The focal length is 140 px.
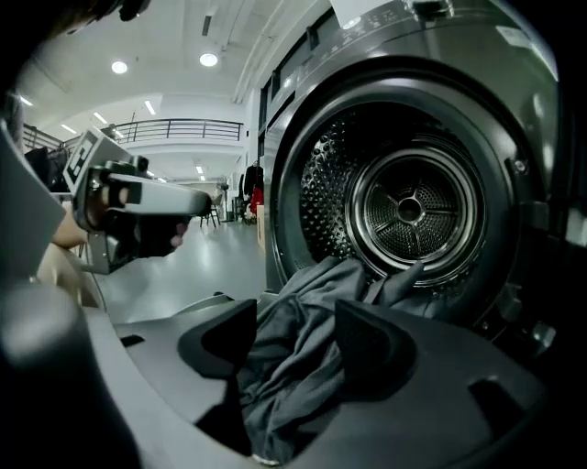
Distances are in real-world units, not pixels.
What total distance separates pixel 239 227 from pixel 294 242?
9.023 ft

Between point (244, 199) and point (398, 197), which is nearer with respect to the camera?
point (398, 197)

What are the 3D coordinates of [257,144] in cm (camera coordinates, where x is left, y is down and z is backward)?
(109.0, -268.6, -379.0)

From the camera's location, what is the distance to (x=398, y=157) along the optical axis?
444mm

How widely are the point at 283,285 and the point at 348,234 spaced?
1.459ft

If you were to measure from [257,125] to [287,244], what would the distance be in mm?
4826

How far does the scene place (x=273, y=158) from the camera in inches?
13.16

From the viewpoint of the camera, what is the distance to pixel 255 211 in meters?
3.097

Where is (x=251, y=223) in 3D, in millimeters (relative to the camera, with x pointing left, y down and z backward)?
(993, -191, -3275)

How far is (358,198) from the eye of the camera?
0.621m

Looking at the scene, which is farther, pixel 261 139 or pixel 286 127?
pixel 261 139

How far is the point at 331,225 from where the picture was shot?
0.629 metres

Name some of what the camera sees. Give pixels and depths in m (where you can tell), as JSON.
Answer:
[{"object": "empty drum", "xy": [414, 206], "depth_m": 0.431}, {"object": "grey garment", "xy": [304, 365]}]

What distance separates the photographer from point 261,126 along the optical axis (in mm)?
3584

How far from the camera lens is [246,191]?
10.170 feet

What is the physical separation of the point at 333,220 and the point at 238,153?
17.001 feet

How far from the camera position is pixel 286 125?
0.859ft

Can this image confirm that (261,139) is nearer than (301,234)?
No
